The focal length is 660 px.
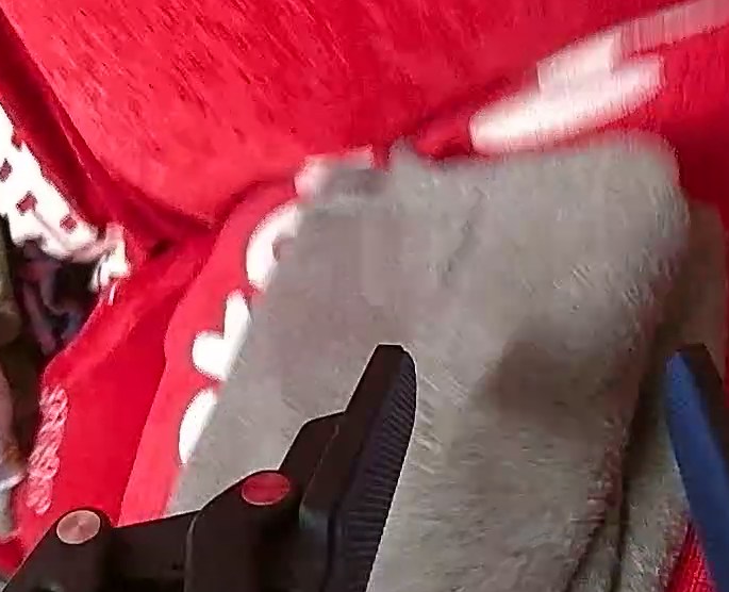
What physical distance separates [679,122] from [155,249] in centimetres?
58.9

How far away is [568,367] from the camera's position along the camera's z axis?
0.162 meters

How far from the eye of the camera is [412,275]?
232 millimetres

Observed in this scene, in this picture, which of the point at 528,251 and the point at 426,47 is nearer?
the point at 528,251

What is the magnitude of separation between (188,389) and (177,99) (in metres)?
0.204

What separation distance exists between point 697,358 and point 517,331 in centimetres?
7.5

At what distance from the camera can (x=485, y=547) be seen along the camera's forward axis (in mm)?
152

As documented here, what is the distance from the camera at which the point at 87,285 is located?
890 mm

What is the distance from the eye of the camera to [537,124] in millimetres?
264

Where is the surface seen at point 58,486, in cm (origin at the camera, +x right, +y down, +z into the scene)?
(-38.1, 23.5, 71.2)

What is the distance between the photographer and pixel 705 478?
8.6 cm

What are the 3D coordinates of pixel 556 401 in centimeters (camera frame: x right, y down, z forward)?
(4.8, 2.8, 16.1)

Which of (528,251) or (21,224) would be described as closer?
(528,251)

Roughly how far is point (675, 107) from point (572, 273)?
8.8 cm

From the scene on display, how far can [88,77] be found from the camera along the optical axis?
1.285ft

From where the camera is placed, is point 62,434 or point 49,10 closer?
point 49,10

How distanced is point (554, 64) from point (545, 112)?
0.078 ft

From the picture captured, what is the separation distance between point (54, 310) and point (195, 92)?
63.2 centimetres

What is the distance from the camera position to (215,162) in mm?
431

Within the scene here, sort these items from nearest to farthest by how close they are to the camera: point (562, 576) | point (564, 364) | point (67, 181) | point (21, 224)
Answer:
point (562, 576) < point (564, 364) < point (67, 181) < point (21, 224)

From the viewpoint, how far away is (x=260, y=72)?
306mm

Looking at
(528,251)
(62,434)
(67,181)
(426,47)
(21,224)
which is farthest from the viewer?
(21,224)

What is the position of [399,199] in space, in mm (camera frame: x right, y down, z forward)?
(14, -38, 261)
